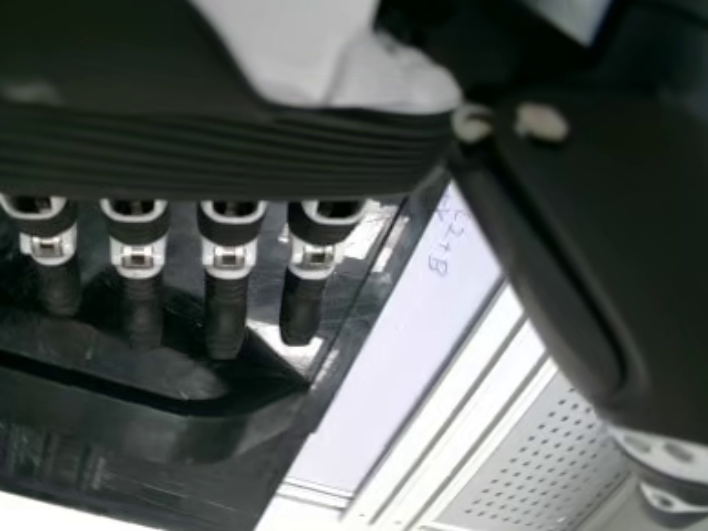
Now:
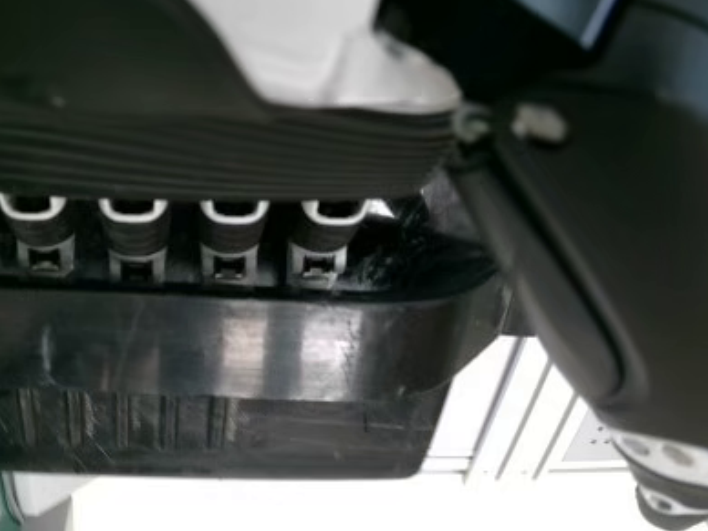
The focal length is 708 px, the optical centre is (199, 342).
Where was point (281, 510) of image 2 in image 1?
hidden
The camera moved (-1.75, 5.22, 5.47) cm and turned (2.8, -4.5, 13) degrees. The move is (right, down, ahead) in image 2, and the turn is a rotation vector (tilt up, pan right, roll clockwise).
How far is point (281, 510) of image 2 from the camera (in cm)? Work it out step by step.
Match in image 1: hidden, so can't triangulate
Depth by eye: about 99.8 cm
